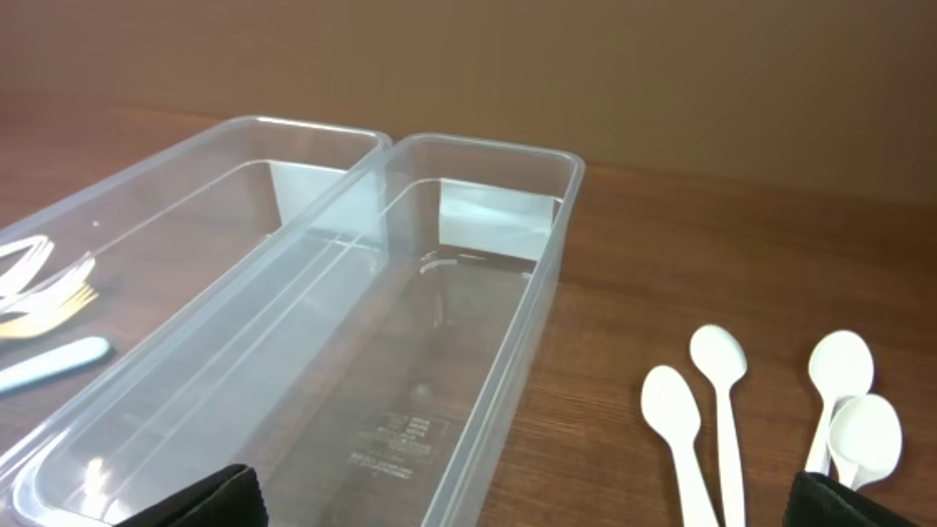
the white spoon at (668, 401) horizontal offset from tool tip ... right by 8.4 centimeters
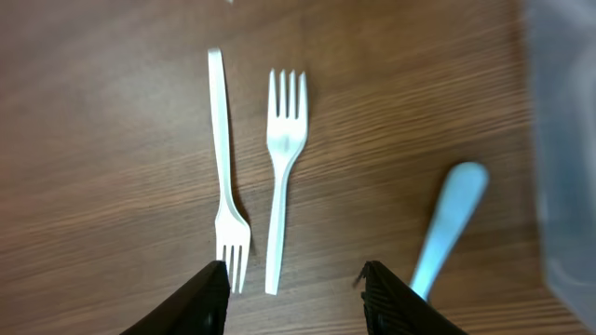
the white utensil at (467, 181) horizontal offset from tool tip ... right by 10.7 centimeters
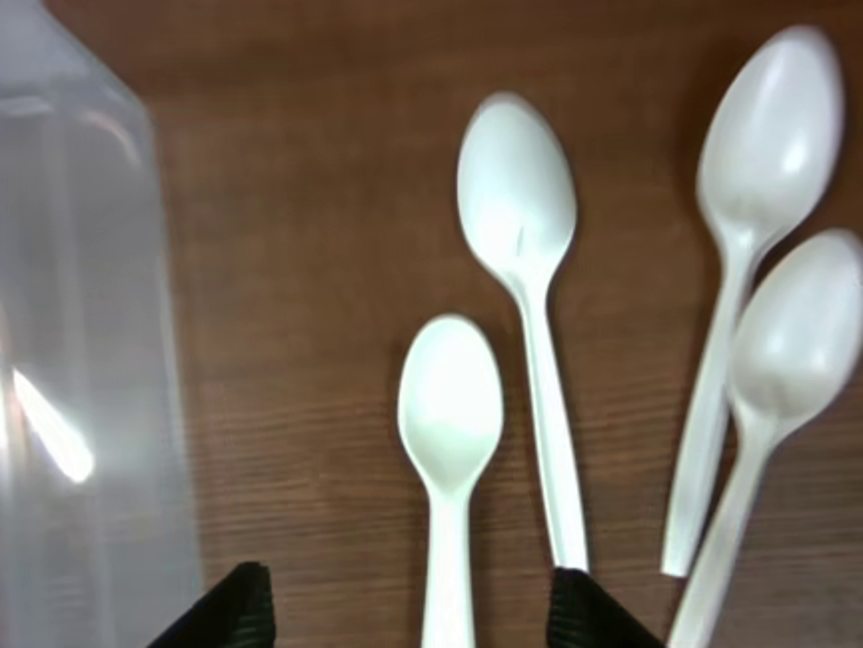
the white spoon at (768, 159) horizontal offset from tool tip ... right by 10.7 centimeters
